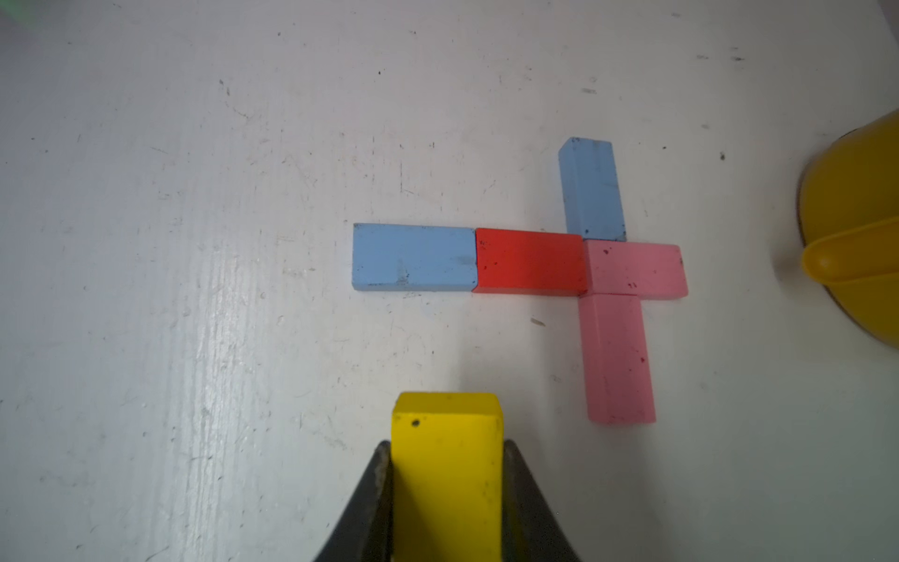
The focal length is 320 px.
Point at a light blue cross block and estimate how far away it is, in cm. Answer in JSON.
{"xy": [404, 258], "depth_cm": 15.2}
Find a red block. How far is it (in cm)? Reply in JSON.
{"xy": [526, 262], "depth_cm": 16.4}
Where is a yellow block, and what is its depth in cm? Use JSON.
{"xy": [447, 426], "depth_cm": 8.4}
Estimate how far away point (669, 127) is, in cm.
22.5
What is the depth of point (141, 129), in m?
0.156
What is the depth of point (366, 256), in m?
0.149
